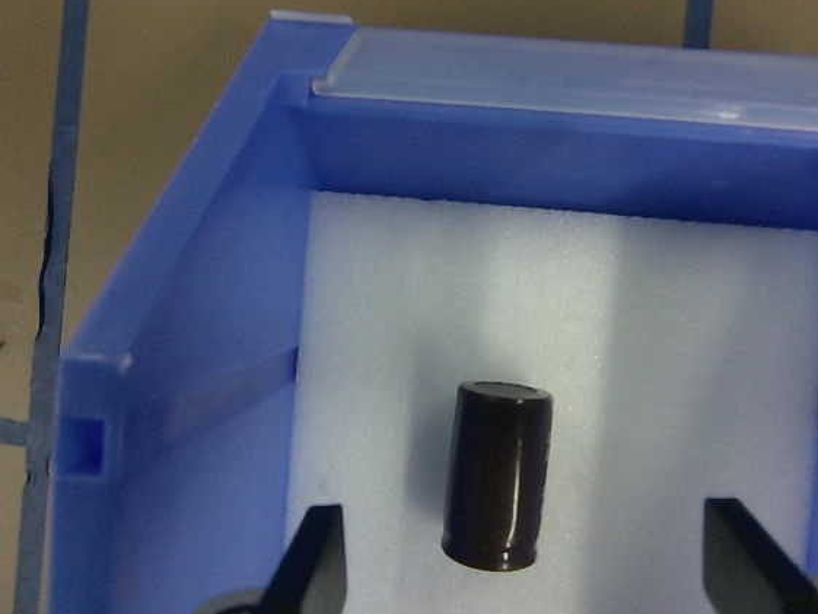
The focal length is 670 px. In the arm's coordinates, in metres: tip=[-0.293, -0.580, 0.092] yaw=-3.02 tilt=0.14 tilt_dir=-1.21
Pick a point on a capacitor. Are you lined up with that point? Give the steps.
Capacitor: at (500, 474)
Spot straight below the gripper: (517, 487)
Error right in the image ≈ -0.005 m
Error up in the image ≈ 0.004 m
Image right, in the arm's axes = (cos(yaw), sin(yaw)) = (cos(-3.02), sin(-3.02)) = (-0.993, -0.121)
Image up, in the arm's axes = (-sin(yaw), cos(yaw)) = (0.121, -0.993)
Move = error right × image right + error up × image up = -0.005 × (-0.993, -0.121) + 0.004 × (0.121, -0.993) = (0.005, -0.003) m
Target = tip + move = (-0.293, -0.580) + (0.005, -0.003) = (-0.288, -0.583) m
Distance to move = √(0.005² + (-0.003)²) = 0.006 m
Lined up (within 0.02 m)? 0.006 < 0.02, so yes
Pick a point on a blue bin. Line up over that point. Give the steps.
Blue bin: at (177, 363)
Spot straight below the gripper: (517, 487)
Error right in the image ≈ -0.075 m
Error up in the image ≈ 0.039 m
Image right, in the arm's axes = (cos(yaw), sin(yaw)) = (cos(-3.02), sin(-3.02)) = (-0.993, -0.121)
Image up, in the arm's axes = (-sin(yaw), cos(yaw)) = (0.121, -0.993)
Move = error right × image right + error up × image up = -0.075 × (-0.993, -0.121) + 0.039 × (0.121, -0.993) = (0.079, -0.030) m
Target = tip + move = (-0.293, -0.580) + (0.079, -0.030) = (-0.214, -0.610) m
Distance to move = √(0.079² + (-0.030)²) = 0.085 m
Lined up before moving (within 0.02 m)? 0.085 ≥ 0.02, so no
